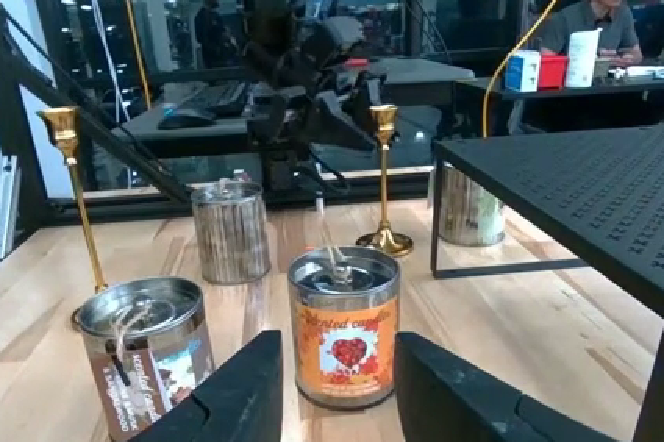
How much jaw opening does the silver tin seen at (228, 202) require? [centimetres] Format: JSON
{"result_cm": 7.1}
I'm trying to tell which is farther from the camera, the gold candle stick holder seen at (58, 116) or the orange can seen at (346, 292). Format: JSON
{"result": "gold candle stick holder"}
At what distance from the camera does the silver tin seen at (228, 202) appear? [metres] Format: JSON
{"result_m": 0.513}
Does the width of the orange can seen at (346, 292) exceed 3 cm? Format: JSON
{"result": true}
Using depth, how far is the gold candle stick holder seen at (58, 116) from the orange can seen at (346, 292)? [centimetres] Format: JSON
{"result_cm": 27.6}
